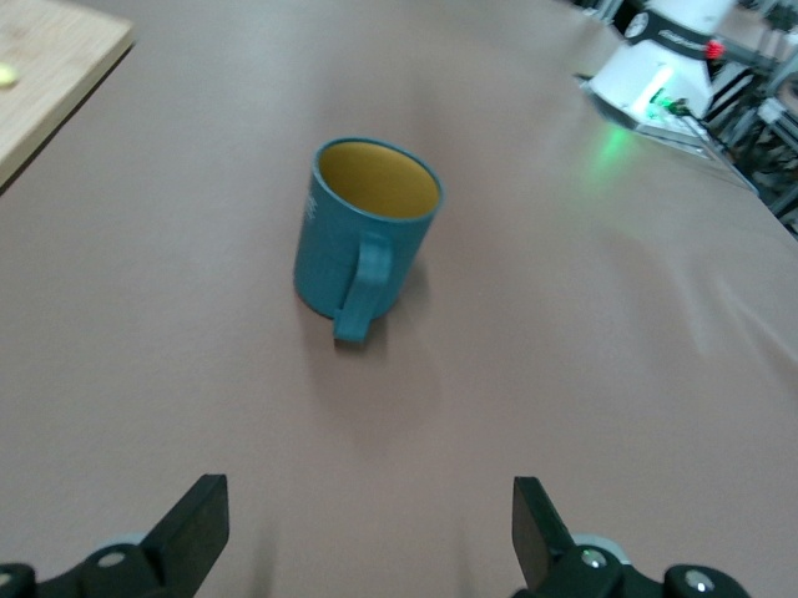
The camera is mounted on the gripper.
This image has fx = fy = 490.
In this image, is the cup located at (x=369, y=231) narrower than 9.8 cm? Yes.
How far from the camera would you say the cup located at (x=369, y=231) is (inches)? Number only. 10.5
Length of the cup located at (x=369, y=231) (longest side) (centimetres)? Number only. 11.8
